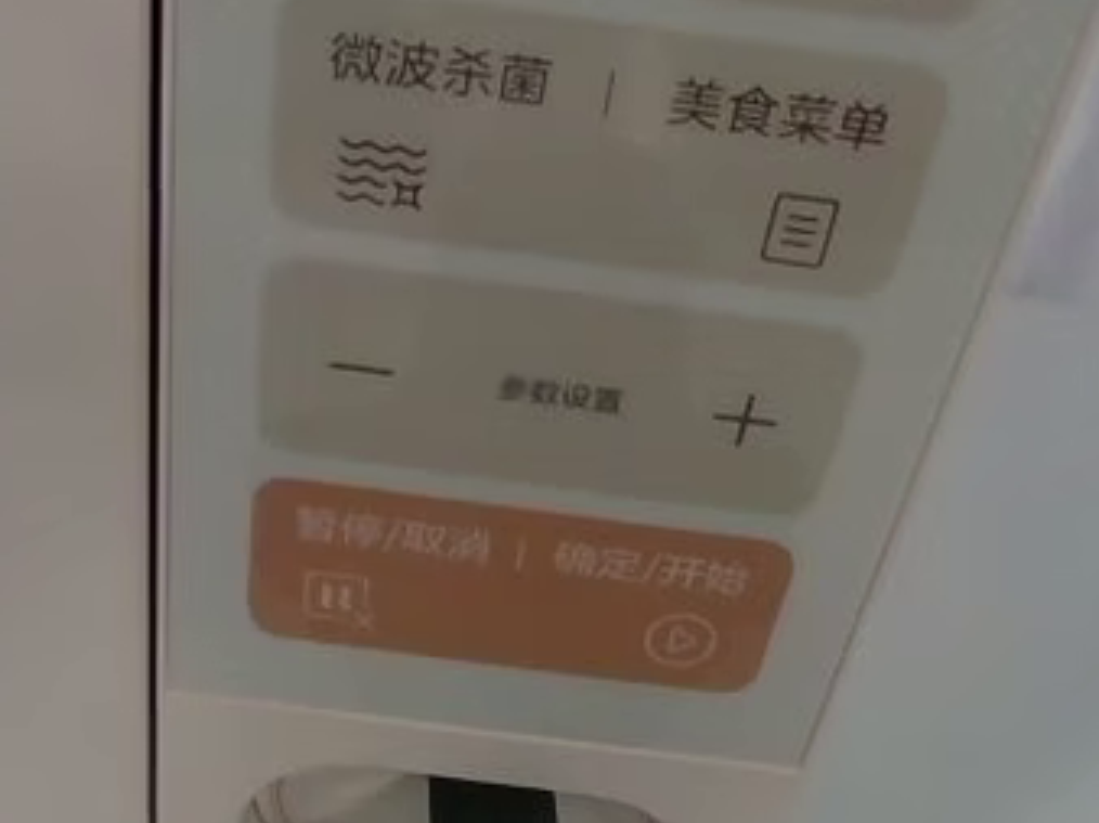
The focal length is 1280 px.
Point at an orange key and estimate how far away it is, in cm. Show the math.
Position in the image: (515, 590)
Endpoints: (253, 553), (775, 621)
Span in the image = sqrt((775 - 253)**2 + (621 - 553)**2) = 526 px
True span ~ 5.8 cm
Distance from the camera = focal length * true span / span in the image = 1280 * 5.8 / 526 = 14.1 cm
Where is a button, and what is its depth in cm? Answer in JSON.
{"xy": [336, 811], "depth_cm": 16.3}
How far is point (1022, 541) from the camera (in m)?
0.304
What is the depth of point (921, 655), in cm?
26.7
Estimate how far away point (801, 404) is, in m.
0.127
